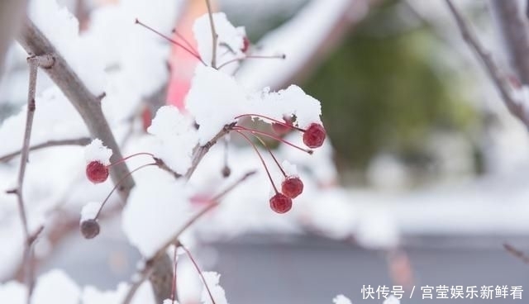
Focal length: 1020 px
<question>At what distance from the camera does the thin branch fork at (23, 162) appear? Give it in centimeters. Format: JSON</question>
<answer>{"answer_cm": 39.2}</answer>
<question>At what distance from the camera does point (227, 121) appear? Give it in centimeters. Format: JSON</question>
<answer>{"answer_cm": 42.5}</answer>
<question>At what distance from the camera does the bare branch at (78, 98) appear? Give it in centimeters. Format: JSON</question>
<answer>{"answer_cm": 46.8}</answer>
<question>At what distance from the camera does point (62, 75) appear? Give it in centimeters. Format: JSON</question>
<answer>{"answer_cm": 46.1}</answer>
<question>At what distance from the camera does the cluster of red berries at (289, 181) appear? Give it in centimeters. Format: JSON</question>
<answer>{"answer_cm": 46.9}</answer>
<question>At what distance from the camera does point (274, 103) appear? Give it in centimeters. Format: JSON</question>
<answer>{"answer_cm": 43.5}</answer>
